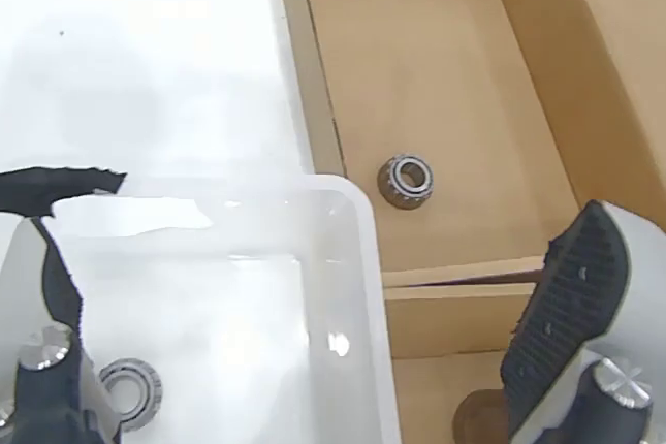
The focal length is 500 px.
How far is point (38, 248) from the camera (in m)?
0.100
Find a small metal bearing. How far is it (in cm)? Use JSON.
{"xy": [406, 176], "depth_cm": 34.9}
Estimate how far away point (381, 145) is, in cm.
35.9
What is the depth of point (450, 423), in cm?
29.7
